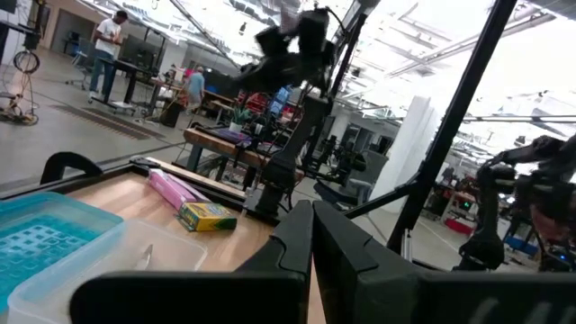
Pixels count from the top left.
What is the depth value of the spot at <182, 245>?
~476 millimetres
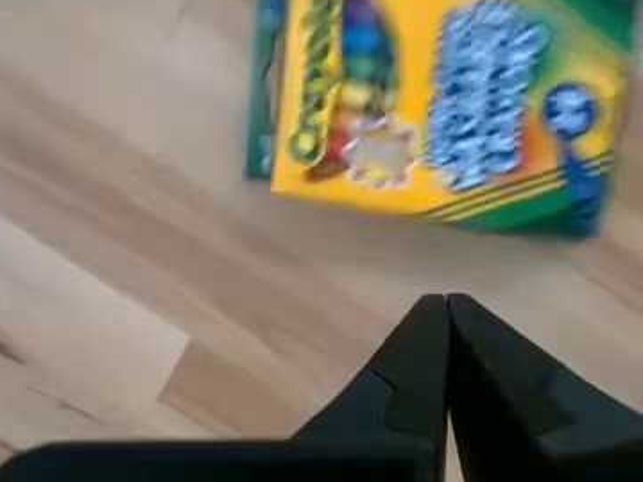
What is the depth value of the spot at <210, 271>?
~221 millimetres
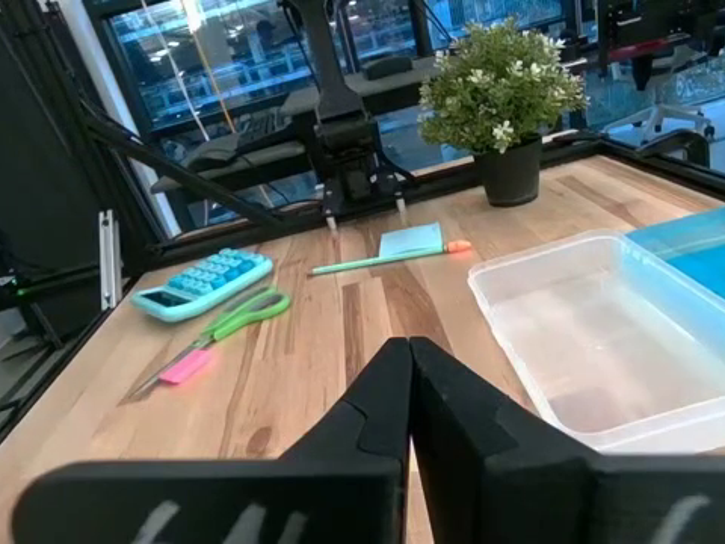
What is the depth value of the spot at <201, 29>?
~3423 millimetres
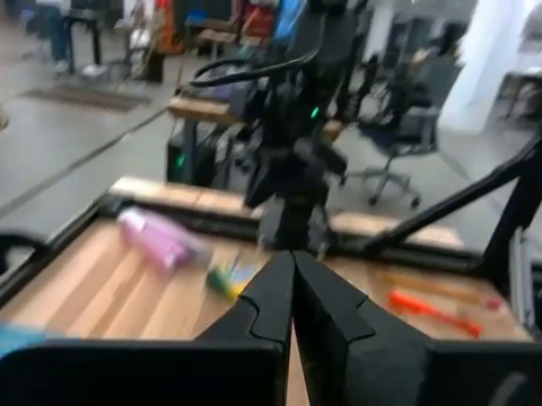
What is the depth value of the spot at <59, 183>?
~2684 millimetres
